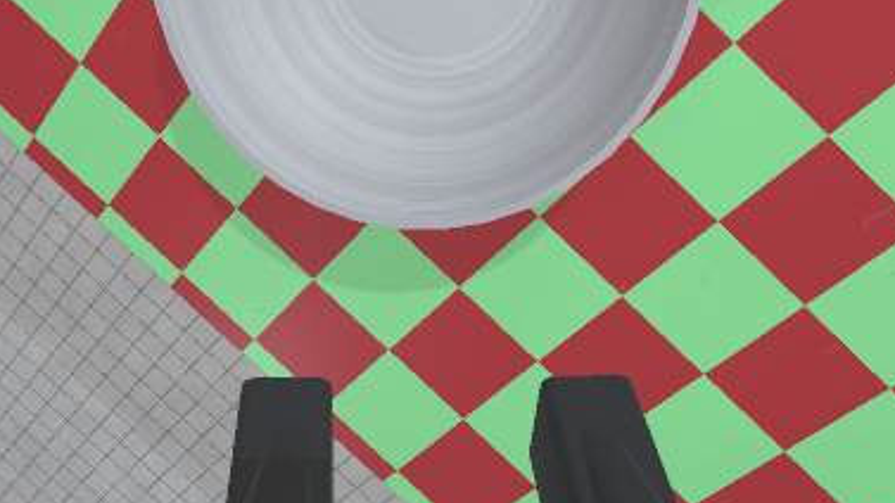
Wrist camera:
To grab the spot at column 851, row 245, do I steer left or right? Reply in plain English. Right, as far as I can tell.
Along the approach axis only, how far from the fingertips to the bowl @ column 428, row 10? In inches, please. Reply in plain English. That'd be 8.6 in.
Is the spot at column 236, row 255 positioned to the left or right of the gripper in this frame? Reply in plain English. The answer is left.
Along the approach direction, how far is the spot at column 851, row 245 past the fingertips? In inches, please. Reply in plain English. Roughly 6.5 in.
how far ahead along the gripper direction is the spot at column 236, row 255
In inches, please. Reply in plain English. About 8.8 in along the axis.
